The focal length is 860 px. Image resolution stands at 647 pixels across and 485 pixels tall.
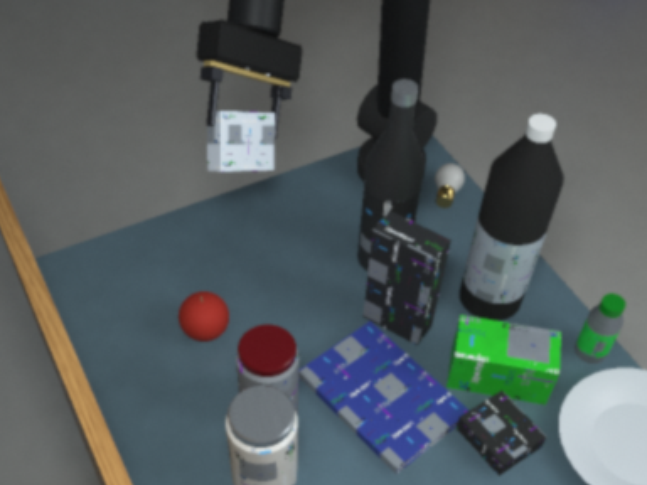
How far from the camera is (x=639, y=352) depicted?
2.002m

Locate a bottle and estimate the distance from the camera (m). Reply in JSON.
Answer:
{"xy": [513, 223], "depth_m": 1.052}

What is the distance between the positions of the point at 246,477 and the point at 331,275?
0.379 meters

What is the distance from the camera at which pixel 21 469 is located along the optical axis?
1.745 metres

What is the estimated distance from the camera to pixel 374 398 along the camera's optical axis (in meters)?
1.083

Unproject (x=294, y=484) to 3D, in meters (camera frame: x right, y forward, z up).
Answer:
(-0.035, 1.000, -0.289)

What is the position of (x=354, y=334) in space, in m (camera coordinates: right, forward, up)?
(0.042, 1.151, -0.125)

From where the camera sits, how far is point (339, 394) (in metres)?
1.085

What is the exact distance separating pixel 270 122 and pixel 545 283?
1.531ft

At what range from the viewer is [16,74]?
2.634m

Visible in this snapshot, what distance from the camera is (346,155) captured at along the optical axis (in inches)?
55.62

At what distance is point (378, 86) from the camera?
126.1 cm

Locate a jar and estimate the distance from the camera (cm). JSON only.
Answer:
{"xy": [262, 443], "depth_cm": 88.6}

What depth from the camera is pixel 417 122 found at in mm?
1270

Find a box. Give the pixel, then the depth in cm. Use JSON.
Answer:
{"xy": [501, 433], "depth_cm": 103.7}
